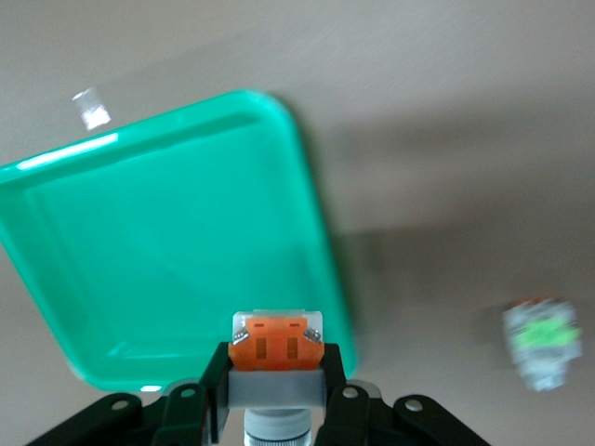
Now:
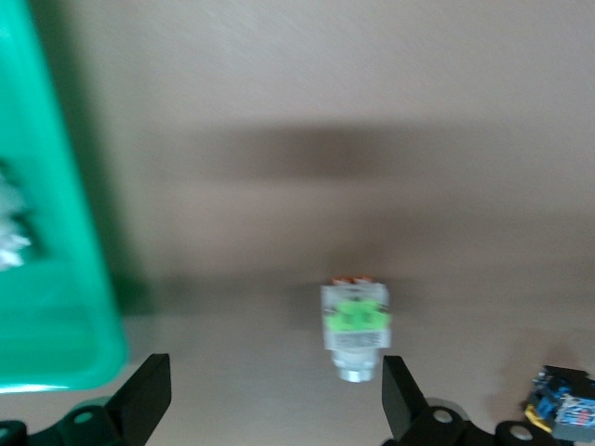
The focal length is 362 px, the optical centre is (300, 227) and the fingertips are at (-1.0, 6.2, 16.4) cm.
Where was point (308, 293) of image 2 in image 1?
[494, 313]
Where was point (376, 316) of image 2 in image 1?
[567, 330]
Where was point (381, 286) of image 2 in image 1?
[565, 304]
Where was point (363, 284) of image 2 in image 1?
[547, 304]
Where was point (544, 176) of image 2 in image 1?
out of view
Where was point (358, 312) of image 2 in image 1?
[548, 327]
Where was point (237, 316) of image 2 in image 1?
[432, 332]
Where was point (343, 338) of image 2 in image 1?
[536, 349]
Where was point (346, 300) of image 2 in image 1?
[536, 319]
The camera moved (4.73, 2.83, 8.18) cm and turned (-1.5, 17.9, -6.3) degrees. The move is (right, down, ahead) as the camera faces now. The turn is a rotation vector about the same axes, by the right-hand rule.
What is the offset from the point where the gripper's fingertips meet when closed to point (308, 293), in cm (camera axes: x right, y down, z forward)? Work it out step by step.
Same point in image 1: (494, 313)
Lens distortion: small
With the camera's turn undone = (494, 313) rotated by (1.5, -17.9, 6.3) degrees = (357, 308)
Shift in x = 357 − 308 = 49 px
Pixels from centre = 357 − 300 = 57 px
Depth = (focal length × move right − pixels from centre × move ahead) ÷ shift = (362 × 4.73 − 57 × 8.18) ÷ 49 = (1712.26 − 466.26) ÷ 49 = 1246 ÷ 49 = 25.4 cm
Right of the camera = (x − centre x) × depth ÷ focal length = (308 − 300) × 25.4 ÷ 362 = 0.6 cm
Down from the camera = (y − centre y) × depth ÷ focal length = (293 − 227) × 25.4 ÷ 362 = 4.6 cm
Offset = (right, down, depth) − fingertips = (0.6, 4.6, 25.4) − (-1.0, 6.2, 16.4) = (1.6, -1.6, 9.0) cm
Would closing now pinch that exact spot? no
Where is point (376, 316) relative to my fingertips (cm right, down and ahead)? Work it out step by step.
Same point in image 1: (567, 330)
Lens distortion: small
With the camera's turn undone = (567, 330) rotated by (1.5, -17.9, 6.3) degrees = (410, 324)
Shift in x = 410 − 376 = 34 px
Pixels from centre = 410 − 300 = 110 px
Depth = (focal length × move right − pixels from centre × move ahead) ÷ shift = (362 × 4.73 − 110 × 8.18) ÷ 34 = (1712.26 − 899.8) ÷ 34 = 812.46 ÷ 34 = 23.9 cm
Right of the camera = (x − centre x) × depth ÷ focal length = (376 − 300) × 23.9 ÷ 362 = 5.0 cm
Down from the camera = (y − centre y) × depth ÷ focal length = (316 − 227) × 23.9 ÷ 362 = 5.9 cm
Offset = (right, down, depth) − fingertips = (5.0, 5.9, 23.9) − (-1.0, 6.2, 16.4) = (6.0, -0.3, 7.5) cm
Would closing now pinch that exact spot? no
